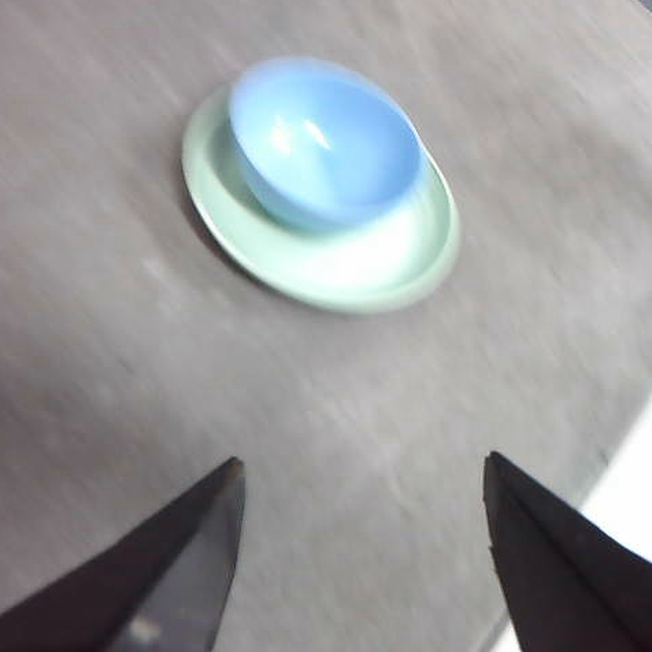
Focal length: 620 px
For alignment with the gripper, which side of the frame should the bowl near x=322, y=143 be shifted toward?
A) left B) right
B
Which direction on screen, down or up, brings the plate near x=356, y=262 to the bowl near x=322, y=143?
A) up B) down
A
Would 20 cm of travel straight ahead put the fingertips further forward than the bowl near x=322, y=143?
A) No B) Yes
A
